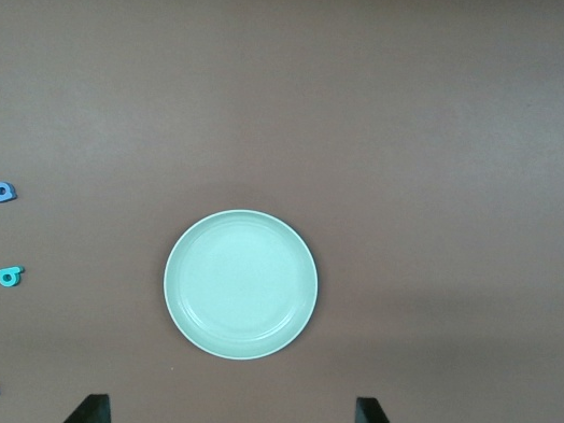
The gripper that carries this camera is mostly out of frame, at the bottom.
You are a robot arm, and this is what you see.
**Do you know how far the fingertips are from the green plate near (x=240, y=284)?**
Around 39.7 centimeters.

